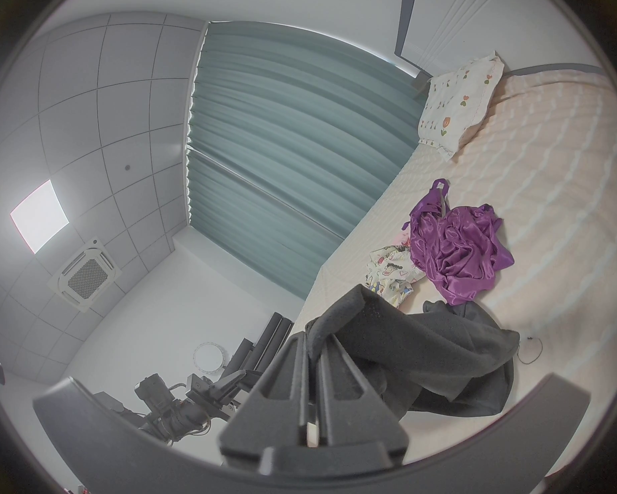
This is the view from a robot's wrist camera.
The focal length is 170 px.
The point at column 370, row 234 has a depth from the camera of 1.0 m.
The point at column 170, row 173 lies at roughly 2.0 m from the camera.
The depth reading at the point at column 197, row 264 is 2.9 m.
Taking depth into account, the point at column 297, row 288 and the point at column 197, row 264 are 1.9 m apart.
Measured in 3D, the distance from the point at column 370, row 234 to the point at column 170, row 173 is 2.7 m.
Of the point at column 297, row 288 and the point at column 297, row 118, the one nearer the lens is the point at column 297, row 118.
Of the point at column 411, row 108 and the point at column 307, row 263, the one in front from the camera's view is the point at column 411, row 108.
